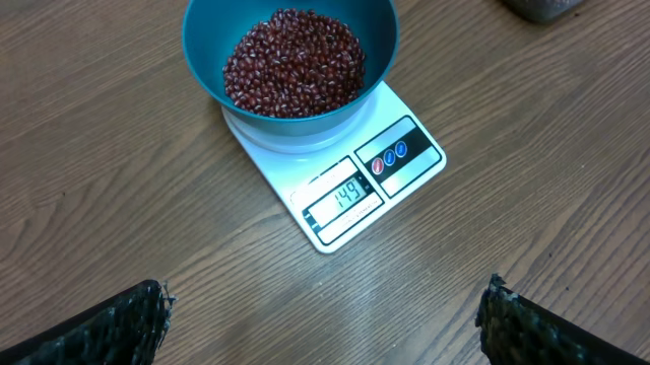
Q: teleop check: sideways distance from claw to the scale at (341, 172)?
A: right by 1.4 centimeters
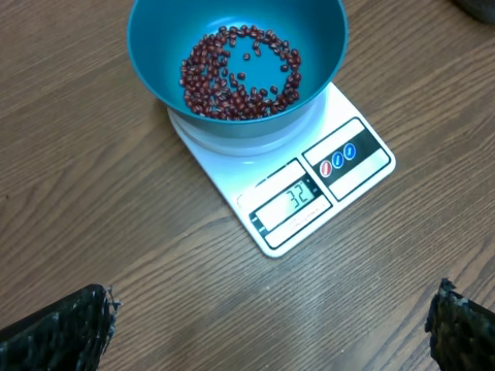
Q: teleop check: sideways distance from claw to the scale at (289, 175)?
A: right by 1.4 centimeters
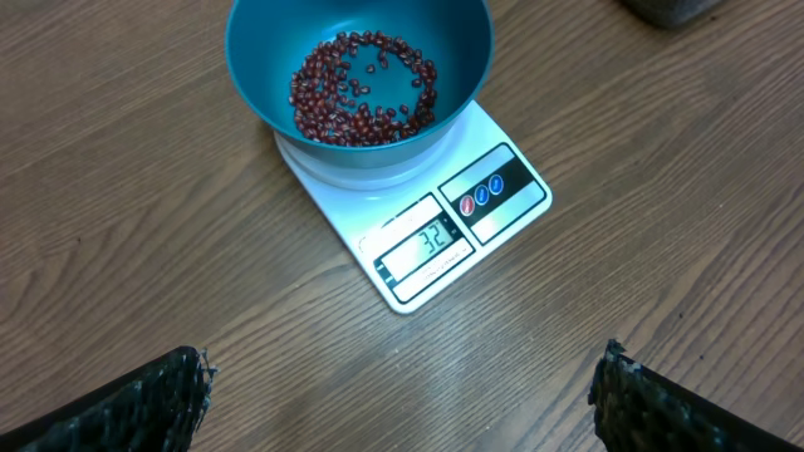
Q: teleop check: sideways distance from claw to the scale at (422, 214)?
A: right by 1.4 centimeters
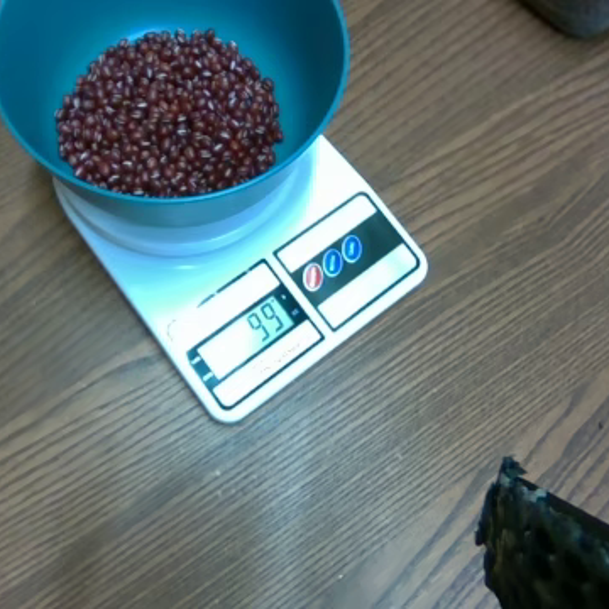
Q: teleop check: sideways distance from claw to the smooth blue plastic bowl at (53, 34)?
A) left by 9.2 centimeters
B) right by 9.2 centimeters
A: A
